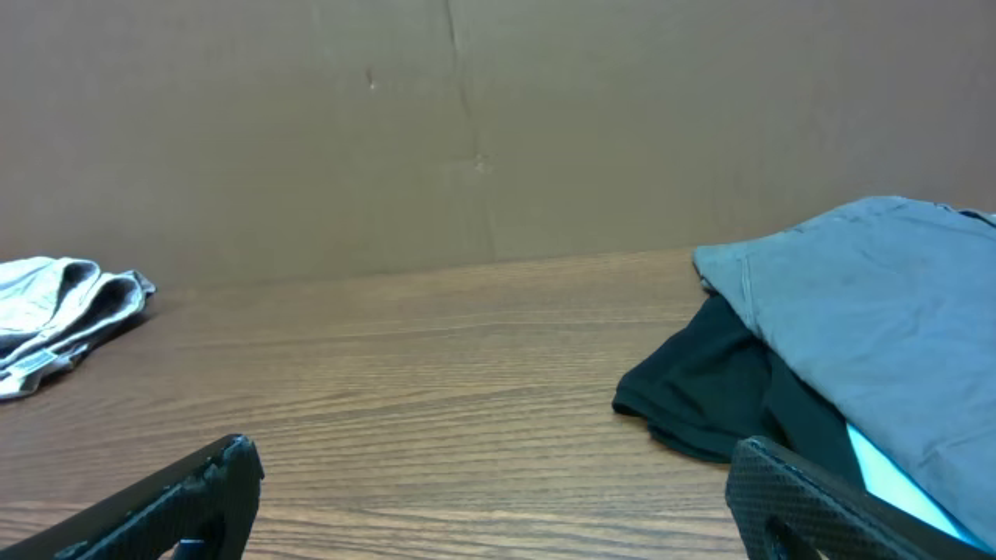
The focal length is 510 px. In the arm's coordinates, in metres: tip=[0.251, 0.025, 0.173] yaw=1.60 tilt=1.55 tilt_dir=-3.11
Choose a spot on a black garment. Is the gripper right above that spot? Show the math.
Black garment: at (708, 388)
Spot straight below the gripper: below the picture
Error right in the picture ~ 0.124 m
Error up in the picture ~ 0.212 m
Picture right, in the arm's axes = (cos(yaw), sin(yaw)) = (cos(1.60), sin(1.60)) = (-0.029, 1.000)
Picture up, in the arm's axes = (-sin(yaw), cos(yaw)) = (-1.000, -0.029)
Move = error right * picture right + error up * picture up = 0.124 * (-0.029, 1.000) + 0.212 * (-1.000, -0.029) = (-0.216, 0.118) m
Target = tip + move = (0.251, 0.025) + (-0.216, 0.118) = (0.035, 0.143) m
Distance to move = sqrt((-0.216)**2 + 0.118**2) = 0.246 m
Lined up (within 0.02 m)? 0.246 >= 0.02, so no
